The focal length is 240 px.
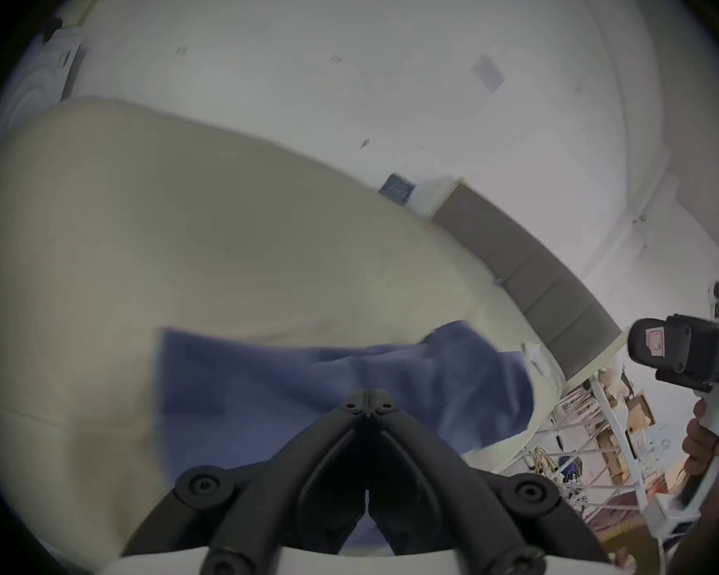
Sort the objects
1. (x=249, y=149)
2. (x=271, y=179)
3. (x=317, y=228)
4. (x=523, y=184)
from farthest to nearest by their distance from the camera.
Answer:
(x=523, y=184) > (x=249, y=149) > (x=271, y=179) > (x=317, y=228)

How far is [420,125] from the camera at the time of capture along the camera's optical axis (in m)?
1.005

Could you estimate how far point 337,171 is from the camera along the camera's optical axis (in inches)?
39.33

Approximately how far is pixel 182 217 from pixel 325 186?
1.652 feet

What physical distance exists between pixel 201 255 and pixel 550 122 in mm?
2128

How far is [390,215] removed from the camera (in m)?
0.812

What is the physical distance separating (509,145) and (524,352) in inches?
54.60

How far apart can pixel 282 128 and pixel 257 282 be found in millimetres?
934

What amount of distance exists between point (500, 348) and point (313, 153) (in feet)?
3.483

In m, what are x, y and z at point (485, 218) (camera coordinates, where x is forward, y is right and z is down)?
(1.034, 0.621, -0.347)

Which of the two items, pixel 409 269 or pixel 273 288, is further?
pixel 409 269

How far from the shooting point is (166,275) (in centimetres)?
18.1

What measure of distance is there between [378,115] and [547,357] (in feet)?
4.039

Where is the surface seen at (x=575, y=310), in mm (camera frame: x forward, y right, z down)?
(626, 794, 81)

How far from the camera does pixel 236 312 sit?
8.03 inches

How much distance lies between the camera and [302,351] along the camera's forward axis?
0.210m

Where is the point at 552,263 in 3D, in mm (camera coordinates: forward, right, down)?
(732, 765, -100)

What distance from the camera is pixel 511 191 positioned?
146.5 cm

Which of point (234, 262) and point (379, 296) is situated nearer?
point (234, 262)

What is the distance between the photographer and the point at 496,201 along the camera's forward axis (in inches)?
59.34

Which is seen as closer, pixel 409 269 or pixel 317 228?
pixel 317 228

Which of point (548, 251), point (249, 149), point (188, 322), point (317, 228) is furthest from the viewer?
point (548, 251)

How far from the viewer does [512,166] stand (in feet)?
4.281
